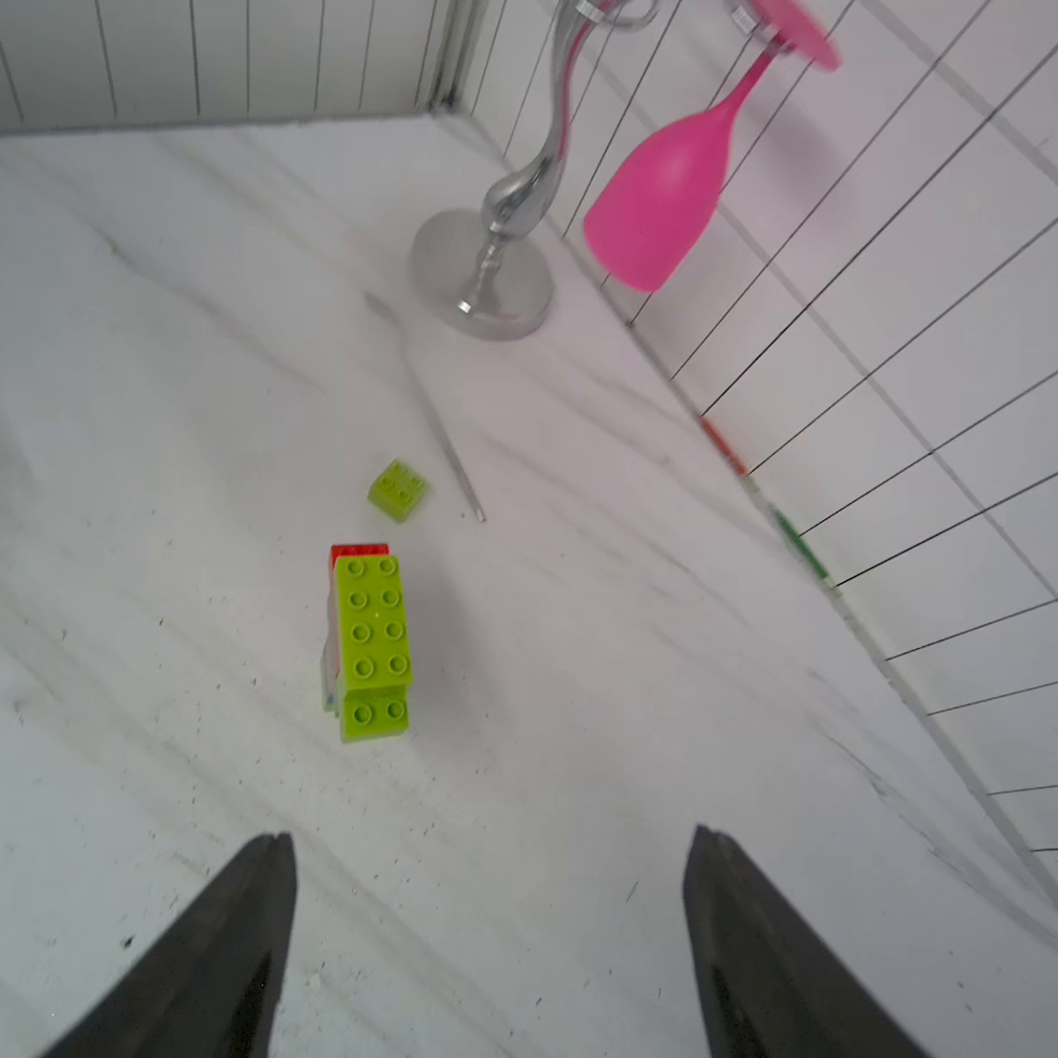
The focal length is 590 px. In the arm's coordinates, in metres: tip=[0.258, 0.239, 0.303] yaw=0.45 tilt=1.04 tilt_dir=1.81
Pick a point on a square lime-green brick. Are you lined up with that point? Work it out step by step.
Square lime-green brick: at (398, 490)
Spot straight below the gripper: (317, 899)
Error right in the picture ≈ 0.017 m
Error up in the picture ≈ 0.245 m
Picture right, in the arm's axes = (cos(yaw), sin(yaw)) = (cos(0.45), sin(0.45)) = (0.900, 0.435)
Picture up, in the arm's axes = (-sin(yaw), cos(yaw)) = (-0.435, 0.900)
Move = error right * picture right + error up * picture up = 0.017 * (0.900, 0.435) + 0.245 * (-0.435, 0.900) = (-0.091, 0.228) m
Target = tip + move = (0.258, 0.239) + (-0.091, 0.228) = (0.167, 0.467) m
Distance to move = sqrt((-0.091)^2 + 0.228^2) = 0.245 m
Lined up (within 0.02 m)? 0.245 >= 0.02, so no
